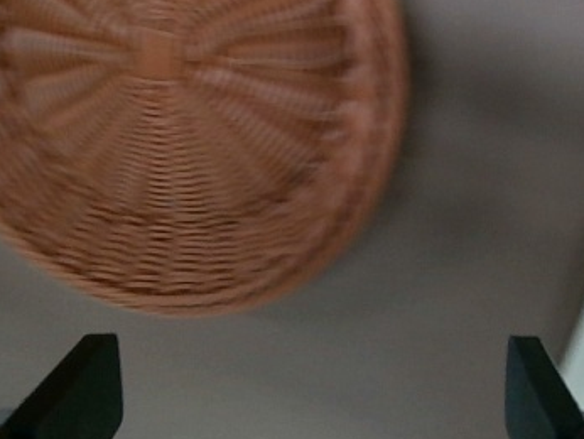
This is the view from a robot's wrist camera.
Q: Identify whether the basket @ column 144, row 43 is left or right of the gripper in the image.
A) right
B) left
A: B
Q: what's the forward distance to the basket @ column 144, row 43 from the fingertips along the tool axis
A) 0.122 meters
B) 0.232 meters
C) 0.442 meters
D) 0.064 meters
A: B
